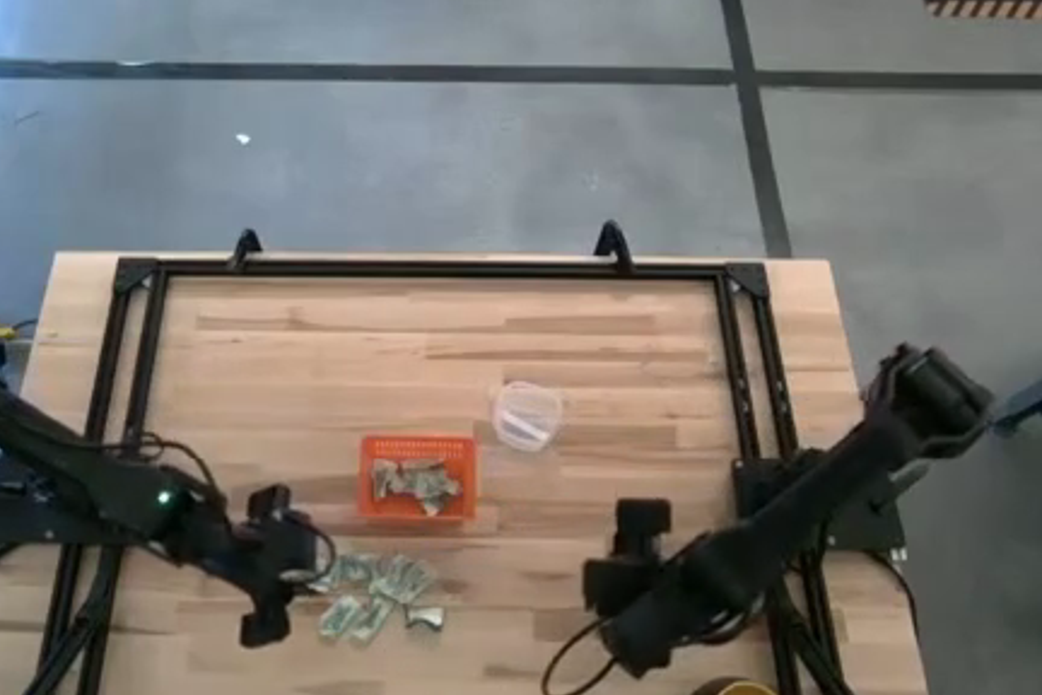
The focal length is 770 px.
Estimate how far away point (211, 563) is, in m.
0.738
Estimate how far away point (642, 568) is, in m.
0.818
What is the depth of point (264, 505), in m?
0.891
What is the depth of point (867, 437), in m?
0.648
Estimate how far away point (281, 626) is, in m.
0.813
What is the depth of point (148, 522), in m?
0.725
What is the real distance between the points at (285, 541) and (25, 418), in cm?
28.2
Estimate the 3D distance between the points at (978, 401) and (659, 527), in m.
0.329
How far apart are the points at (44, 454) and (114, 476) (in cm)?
6.3
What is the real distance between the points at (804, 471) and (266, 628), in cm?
62.8
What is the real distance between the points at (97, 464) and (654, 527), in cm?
58.9
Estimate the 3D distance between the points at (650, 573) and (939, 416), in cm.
30.5
